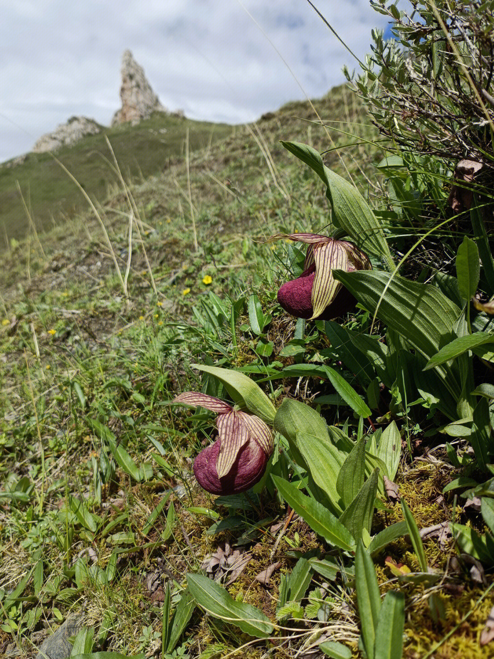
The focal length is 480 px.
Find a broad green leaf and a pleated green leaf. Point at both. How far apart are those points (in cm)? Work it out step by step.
Broad green leaf: at (409, 312), depth ~ 31.7 cm
Pleated green leaf: at (346, 204), depth ~ 34.5 cm
Offset across the image ~ 8.6 cm
Depth offset = 34.5 - 31.7 = 2.8 cm
Straight-line distance = sqrt(offset across the image**2 + depth offset**2) = sqrt(8.6**2 + 2.8**2) = 9.0 cm
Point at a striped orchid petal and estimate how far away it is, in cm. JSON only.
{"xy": [325, 273], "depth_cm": 33.4}
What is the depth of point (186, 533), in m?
0.42
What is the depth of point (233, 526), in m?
0.40
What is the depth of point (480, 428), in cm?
30.0
